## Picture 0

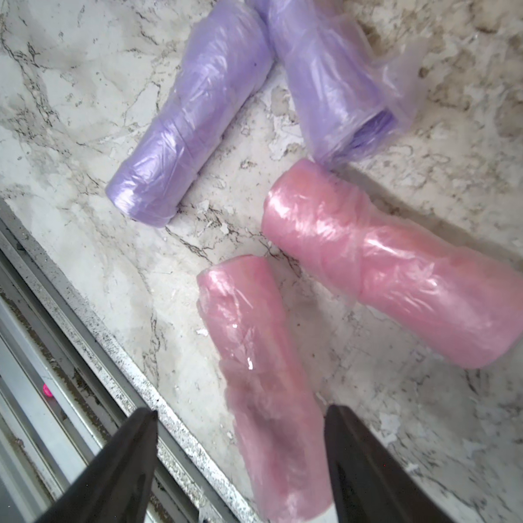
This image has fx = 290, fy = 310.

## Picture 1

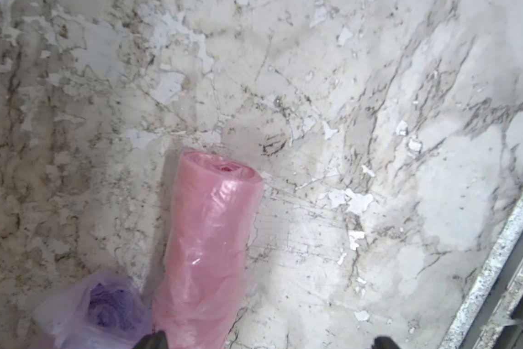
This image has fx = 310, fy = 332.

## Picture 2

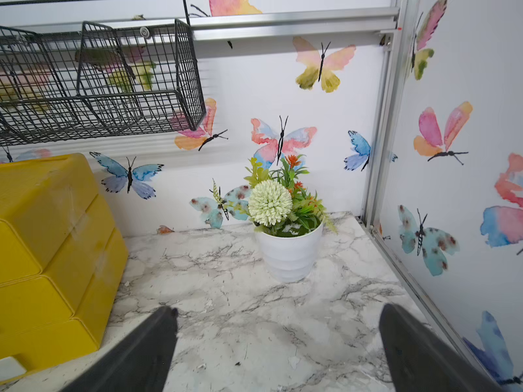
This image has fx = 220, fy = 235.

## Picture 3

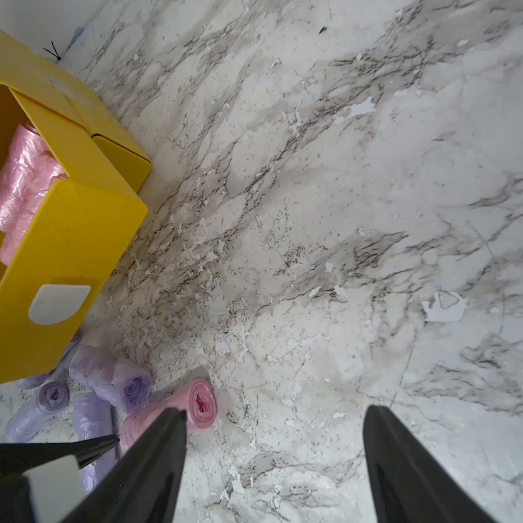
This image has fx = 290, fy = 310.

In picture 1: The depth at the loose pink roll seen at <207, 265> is 13 cm.
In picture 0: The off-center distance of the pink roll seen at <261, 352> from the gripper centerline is 1 cm right.
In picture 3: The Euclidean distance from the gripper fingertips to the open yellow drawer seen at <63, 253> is 19 cm.
